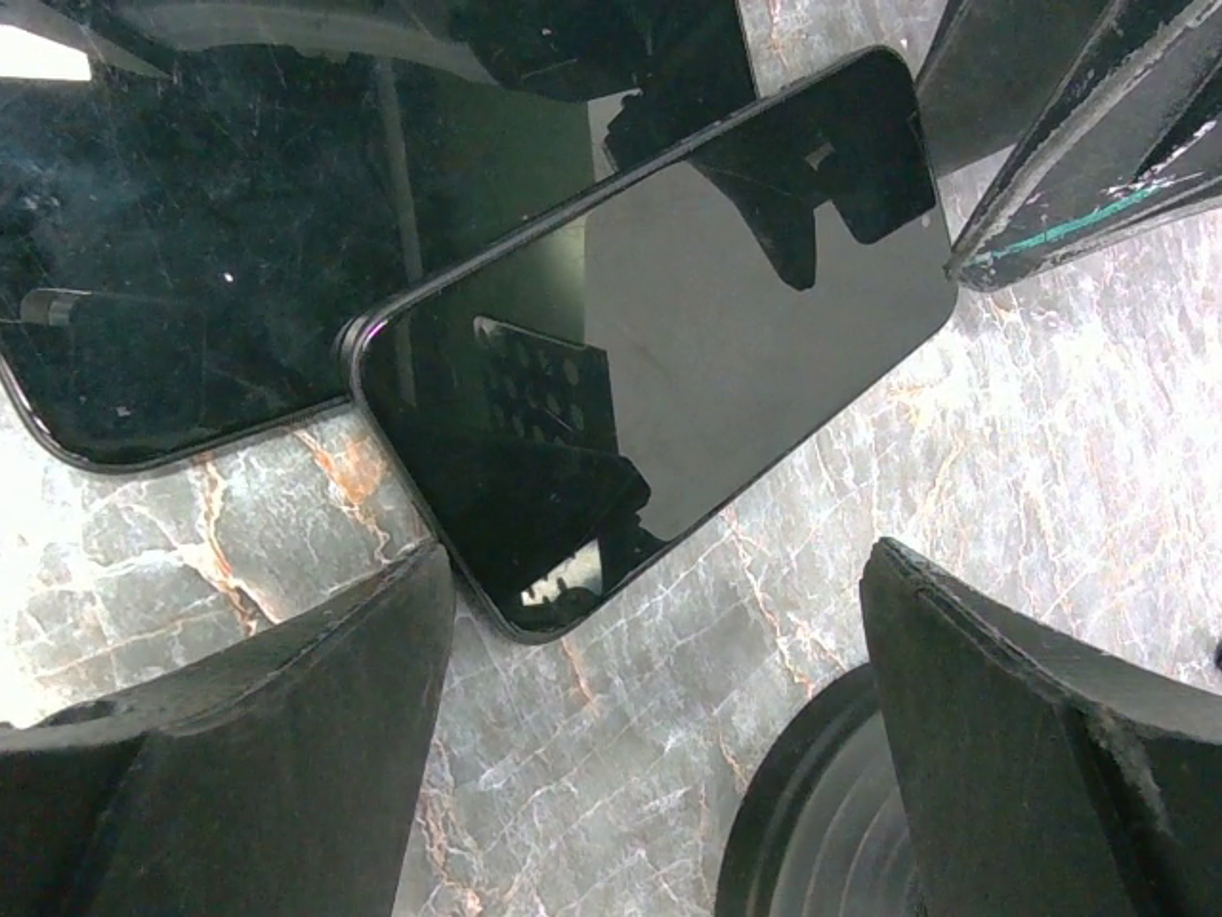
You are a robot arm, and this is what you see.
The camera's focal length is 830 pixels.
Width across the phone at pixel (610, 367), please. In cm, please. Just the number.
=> 6.9
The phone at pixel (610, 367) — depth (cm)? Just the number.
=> 15.7
